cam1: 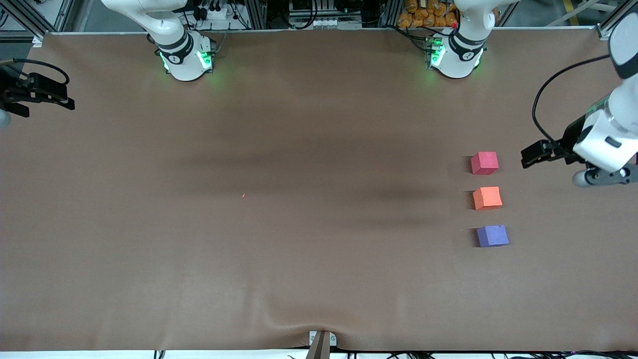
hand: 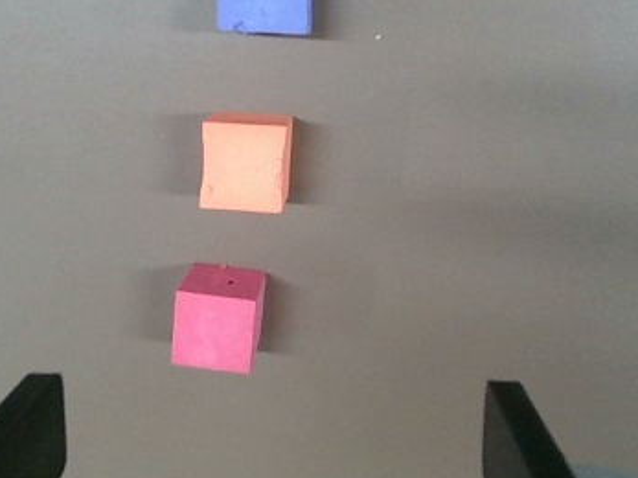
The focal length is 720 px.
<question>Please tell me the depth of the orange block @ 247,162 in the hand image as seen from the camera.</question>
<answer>The orange block @ 247,162 in the hand image lies at roughly 49.7 centimetres from the camera.</answer>
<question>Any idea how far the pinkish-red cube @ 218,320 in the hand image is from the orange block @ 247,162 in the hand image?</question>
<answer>The Euclidean distance from the pinkish-red cube @ 218,320 in the hand image to the orange block @ 247,162 in the hand image measures 12.2 centimetres.</answer>
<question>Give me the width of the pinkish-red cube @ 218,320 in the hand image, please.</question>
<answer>A grasp on the pinkish-red cube @ 218,320 in the hand image requires a jaw opening of about 6.6 centimetres.</answer>
